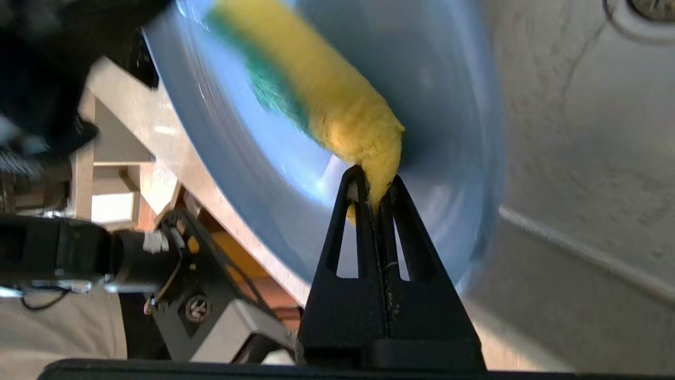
Estimate the distance that separates the surface at column 211, row 282 and the surface at column 158, row 281. Round it.
Answer:
8cm.
If you measured straight from the surface at column 577, row 330 to the surface at column 201, row 231 with a ruler, what would you get? Round it.
Answer:
47cm.
In this image, which is closer: the surface at column 577, row 330 or the surface at column 211, row 282?
Answer:
The surface at column 577, row 330.
Could you check which is nearer to the camera, the surface at column 28, row 325 or the surface at column 201, row 231?
Answer:
The surface at column 201, row 231.
The surface at column 165, row 115 and the surface at column 250, row 310: which one is nearer to the camera?
Answer:
The surface at column 250, row 310.
What distance is the surface at column 158, row 281 from the camera at? Round it.
Answer:
48cm.
